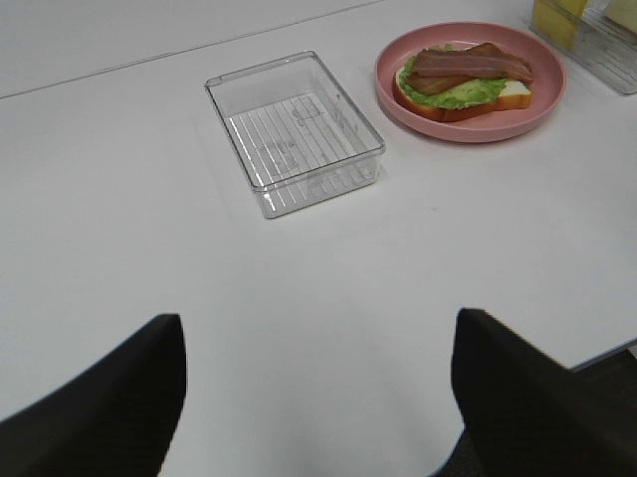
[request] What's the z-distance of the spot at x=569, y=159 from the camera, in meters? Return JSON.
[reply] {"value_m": 0.501}
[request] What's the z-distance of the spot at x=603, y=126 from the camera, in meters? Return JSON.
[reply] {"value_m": 0.529}
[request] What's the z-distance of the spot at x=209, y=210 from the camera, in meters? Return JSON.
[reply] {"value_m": 0.485}
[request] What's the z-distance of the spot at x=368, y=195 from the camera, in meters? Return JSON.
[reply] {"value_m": 0.487}
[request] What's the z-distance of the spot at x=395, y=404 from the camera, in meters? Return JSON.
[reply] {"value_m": 0.352}
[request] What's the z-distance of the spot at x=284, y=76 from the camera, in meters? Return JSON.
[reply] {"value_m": 0.575}
